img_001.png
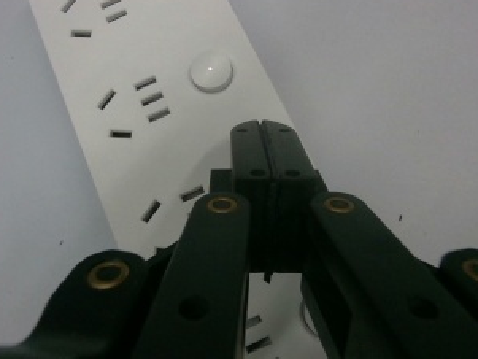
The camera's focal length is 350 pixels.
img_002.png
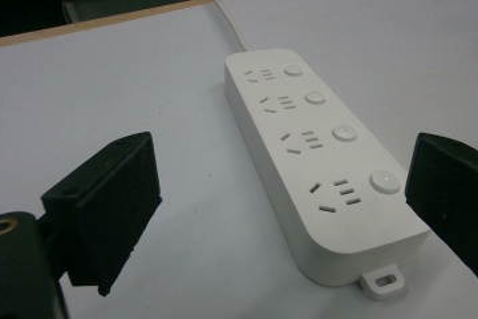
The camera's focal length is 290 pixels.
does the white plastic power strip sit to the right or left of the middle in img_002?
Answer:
right
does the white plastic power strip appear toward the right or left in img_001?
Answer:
left
